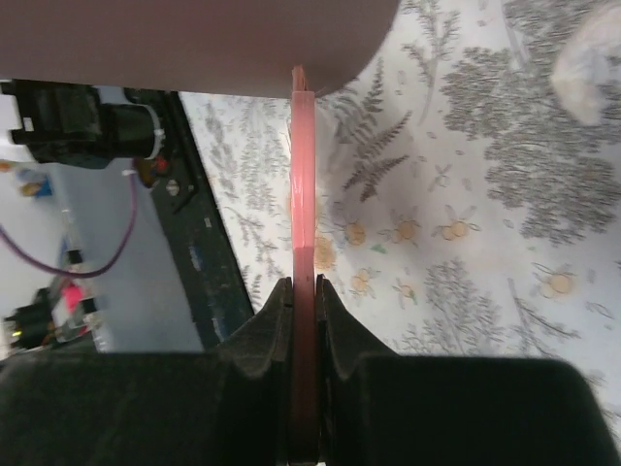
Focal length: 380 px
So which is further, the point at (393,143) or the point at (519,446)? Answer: The point at (393,143).
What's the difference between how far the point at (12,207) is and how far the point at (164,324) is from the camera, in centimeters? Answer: Approximately 151.0cm.
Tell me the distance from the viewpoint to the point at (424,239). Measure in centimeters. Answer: Approximately 25.1cm.
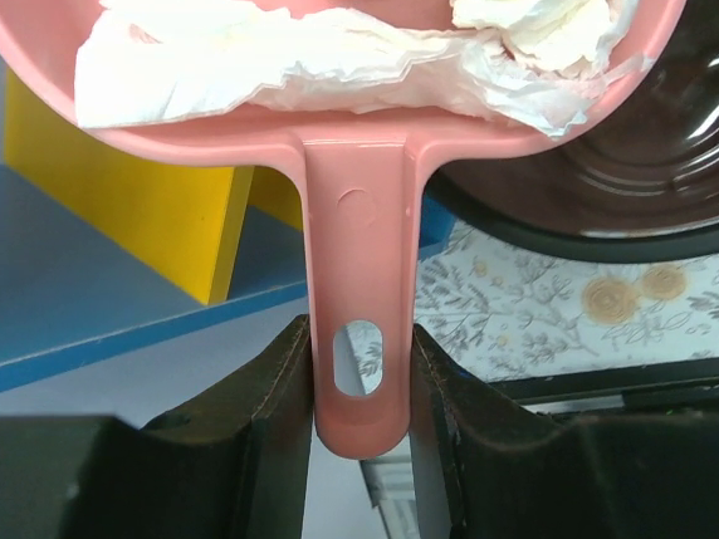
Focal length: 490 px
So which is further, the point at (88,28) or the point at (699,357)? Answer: The point at (699,357).
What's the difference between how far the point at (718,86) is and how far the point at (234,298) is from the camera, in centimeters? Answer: Approximately 8.7cm.
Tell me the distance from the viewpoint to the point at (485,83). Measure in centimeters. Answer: Approximately 10.5cm.
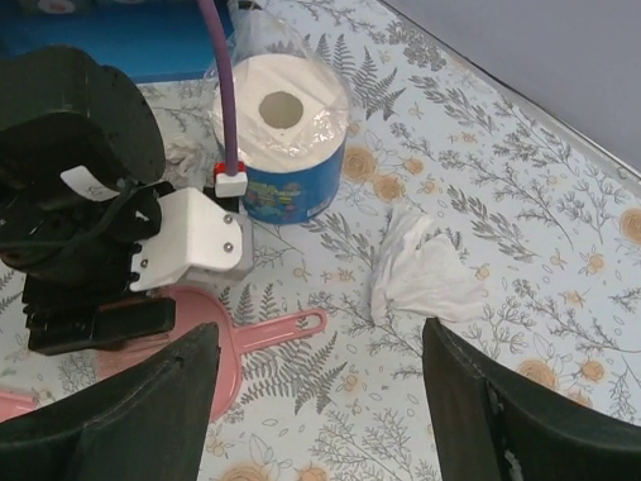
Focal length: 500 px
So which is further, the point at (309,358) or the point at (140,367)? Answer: The point at (309,358).
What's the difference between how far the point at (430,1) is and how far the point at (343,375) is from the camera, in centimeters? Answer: Approximately 14.4cm.
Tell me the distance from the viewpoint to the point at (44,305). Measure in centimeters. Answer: Approximately 31.1cm.
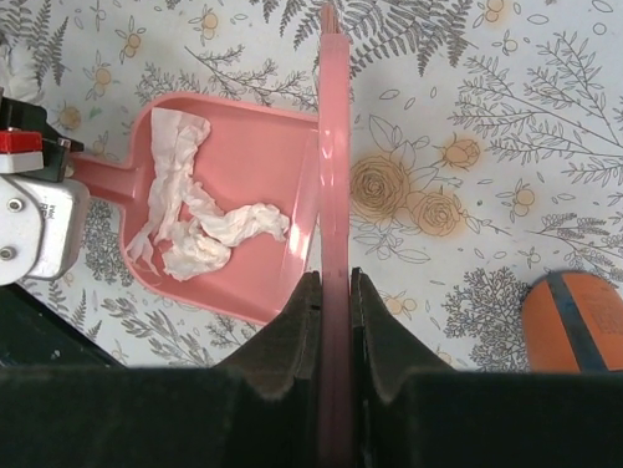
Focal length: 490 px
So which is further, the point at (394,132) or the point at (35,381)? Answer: The point at (394,132).
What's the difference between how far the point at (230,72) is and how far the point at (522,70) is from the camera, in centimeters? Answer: Approximately 6.0cm.
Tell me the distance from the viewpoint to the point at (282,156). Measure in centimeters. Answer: Approximately 31.4cm.
